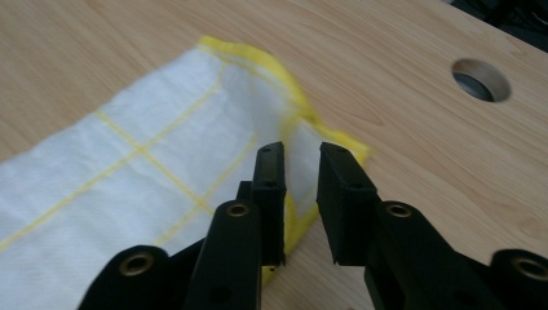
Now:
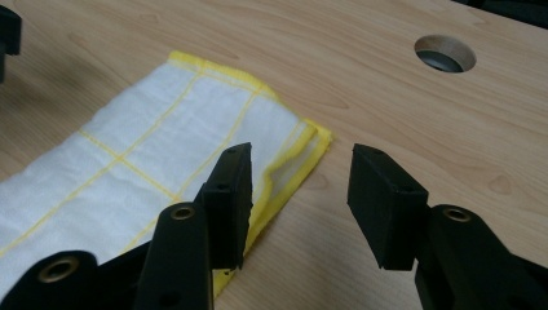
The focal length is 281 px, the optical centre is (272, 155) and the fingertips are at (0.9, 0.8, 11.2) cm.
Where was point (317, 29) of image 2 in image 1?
[354, 34]
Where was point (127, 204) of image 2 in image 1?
[147, 204]
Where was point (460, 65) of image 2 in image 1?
[492, 93]
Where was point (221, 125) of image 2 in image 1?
[250, 126]
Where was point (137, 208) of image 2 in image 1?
[158, 209]
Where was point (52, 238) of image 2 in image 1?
[63, 233]
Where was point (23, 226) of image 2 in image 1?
[29, 216]
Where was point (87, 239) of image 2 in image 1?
[101, 239]
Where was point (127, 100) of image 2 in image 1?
[151, 84]
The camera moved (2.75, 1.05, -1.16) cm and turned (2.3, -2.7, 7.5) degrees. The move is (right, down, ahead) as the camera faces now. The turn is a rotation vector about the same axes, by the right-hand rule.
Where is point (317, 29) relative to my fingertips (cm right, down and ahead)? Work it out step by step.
In image 1: (354, 34)
Lens distortion: small
Corrected for the turn = (354, 34) rotated by (-2.3, 2.7, -7.5) degrees = (351, 35)
Shift in x = 351 − 317 = 34 px
Pixels from centre = 351 − 272 = 79 px
Depth = (focal length × move right − pixels from centre × move ahead) ÷ shift = (281 × 2.75 − 79 × (-1.16)) ÷ 34 = (772.75 − (-91.64)) ÷ 34 = 864.39 ÷ 34 = 25.4 cm
Right of the camera = (x − centre x) × depth ÷ focal length = (317 − 272) × 25.4 ÷ 281 = 4.1 cm
Down from the camera = (y − centre y) × depth ÷ focal length = (29 − 155) × 25.4 ÷ 281 = -11.4 cm
From the fingertips = (right, down, depth) − fingertips = (4.1, -11.4, 25.4) − (0.9, 0.8, 11.2) = (3.2, -12.2, 14.2) cm
Would closing now pinch that exact spot? no
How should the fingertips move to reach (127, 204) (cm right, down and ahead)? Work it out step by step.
In image 1: (147, 204)
Lens distortion: small
Corrected for the turn = (147, 204) rotated by (-2.3, 2.7, -7.5) degrees = (170, 230)
Shift in x = 170 − 127 = 43 px
Pixels from centre = 170 − 272 = -102 px
Depth = (focal length × move right − pixels from centre × move ahead) ÷ shift = (281 × 2.75 − (-102) × (-1.16)) ÷ 43 = (772.75 − 118.32) ÷ 43 = 654.43 ÷ 43 = 15.2 cm
Right of the camera = (x − centre x) × depth ÷ focal length = (127 − 272) × 15.2 ÷ 281 = -7.8 cm
Down from the camera = (y − centre y) × depth ÷ focal length = (204 − 155) × 15.2 ÷ 281 = 2.7 cm
From the fingertips = (right, down, depth) − fingertips = (-7.8, 2.7, 15.2) − (0.9, 0.8, 11.2) = (-8.7, 1.9, 4.0) cm
Would closing now pinch that exact spot? no
